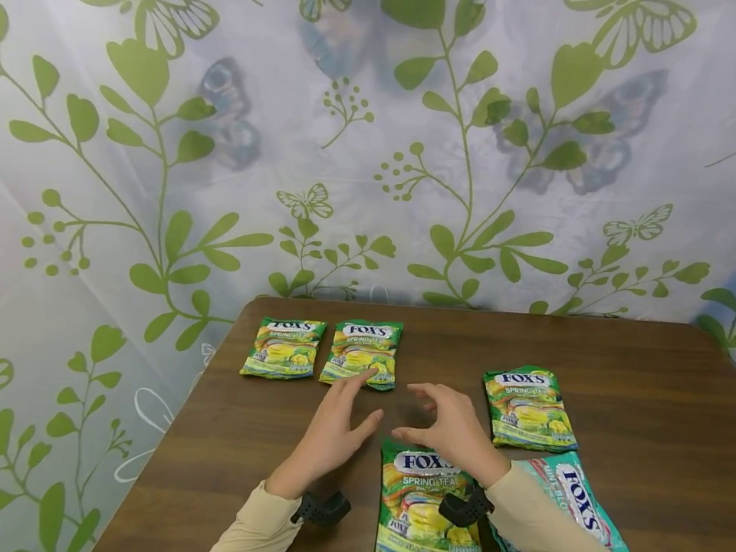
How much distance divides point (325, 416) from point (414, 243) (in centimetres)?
40.0

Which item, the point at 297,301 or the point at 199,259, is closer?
the point at 199,259

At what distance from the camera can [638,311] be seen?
0.729 metres

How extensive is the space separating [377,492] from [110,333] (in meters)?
0.472

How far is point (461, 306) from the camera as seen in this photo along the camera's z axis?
823 mm

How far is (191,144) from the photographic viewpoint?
61.2 cm

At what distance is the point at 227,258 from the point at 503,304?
0.604 metres

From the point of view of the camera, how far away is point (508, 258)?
68.8 centimetres

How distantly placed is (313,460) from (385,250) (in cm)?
45.4

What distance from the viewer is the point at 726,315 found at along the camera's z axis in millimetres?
662

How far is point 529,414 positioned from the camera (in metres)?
0.553

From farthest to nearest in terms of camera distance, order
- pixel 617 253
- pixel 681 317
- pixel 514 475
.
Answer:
pixel 681 317
pixel 617 253
pixel 514 475

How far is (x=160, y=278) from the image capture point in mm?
687

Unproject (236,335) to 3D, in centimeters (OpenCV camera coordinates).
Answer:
(-26.1, 13.3, 75.4)

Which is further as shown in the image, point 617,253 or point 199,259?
point 199,259

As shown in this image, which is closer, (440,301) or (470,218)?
(470,218)

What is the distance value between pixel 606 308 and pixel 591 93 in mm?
513

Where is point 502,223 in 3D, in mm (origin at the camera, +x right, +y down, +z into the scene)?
(249, -108, 644)

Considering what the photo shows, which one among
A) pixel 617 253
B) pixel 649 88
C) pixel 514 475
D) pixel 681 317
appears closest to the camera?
pixel 514 475

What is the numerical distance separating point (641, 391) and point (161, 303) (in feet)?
2.910

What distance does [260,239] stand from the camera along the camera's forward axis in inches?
31.10

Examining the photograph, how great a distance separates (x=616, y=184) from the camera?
0.529 metres

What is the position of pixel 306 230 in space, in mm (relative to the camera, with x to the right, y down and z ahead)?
(-125, -105, 771)
